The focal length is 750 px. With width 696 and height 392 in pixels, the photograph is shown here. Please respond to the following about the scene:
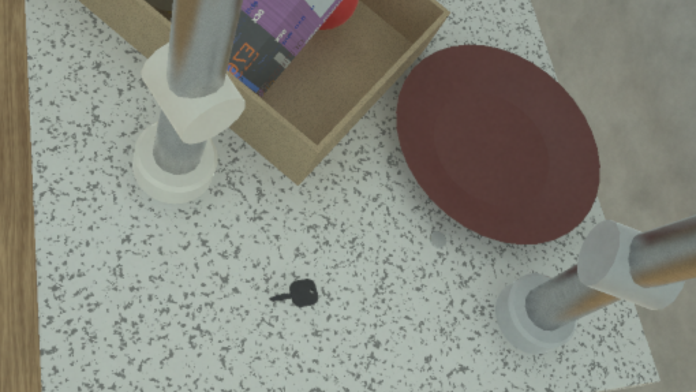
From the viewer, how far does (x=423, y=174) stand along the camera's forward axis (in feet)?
2.705

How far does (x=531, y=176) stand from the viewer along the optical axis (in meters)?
0.890

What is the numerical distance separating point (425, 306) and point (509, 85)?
12.50 inches

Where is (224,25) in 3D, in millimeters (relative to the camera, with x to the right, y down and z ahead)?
(-84, -117, 510)

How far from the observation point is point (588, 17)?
43.89 inches

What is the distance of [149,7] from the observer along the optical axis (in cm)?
73.2

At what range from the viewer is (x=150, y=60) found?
0.603m

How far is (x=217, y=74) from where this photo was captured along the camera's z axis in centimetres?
56.9

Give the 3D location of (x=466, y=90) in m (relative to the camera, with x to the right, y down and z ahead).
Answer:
(0.142, -0.127, 0.912)

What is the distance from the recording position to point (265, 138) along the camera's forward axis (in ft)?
2.504

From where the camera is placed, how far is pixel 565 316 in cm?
73.2

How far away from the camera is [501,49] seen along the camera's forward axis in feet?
3.057

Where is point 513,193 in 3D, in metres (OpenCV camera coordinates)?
(0.191, -0.003, 0.872)
